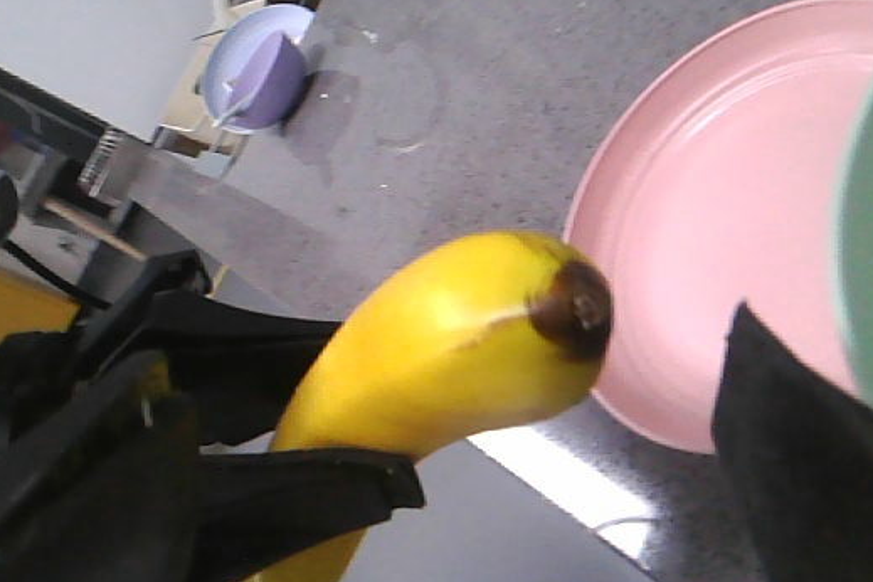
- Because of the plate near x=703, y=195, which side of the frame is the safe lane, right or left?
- left
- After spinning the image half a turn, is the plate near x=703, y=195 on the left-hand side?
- yes
